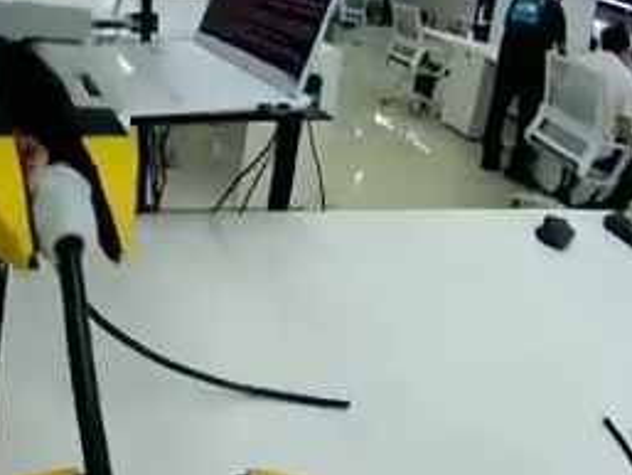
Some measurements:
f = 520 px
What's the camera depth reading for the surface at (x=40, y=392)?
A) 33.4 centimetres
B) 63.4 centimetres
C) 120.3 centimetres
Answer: A)
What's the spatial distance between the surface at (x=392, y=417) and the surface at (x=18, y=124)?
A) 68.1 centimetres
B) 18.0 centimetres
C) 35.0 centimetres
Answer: C)
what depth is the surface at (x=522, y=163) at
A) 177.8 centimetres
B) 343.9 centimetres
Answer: B)
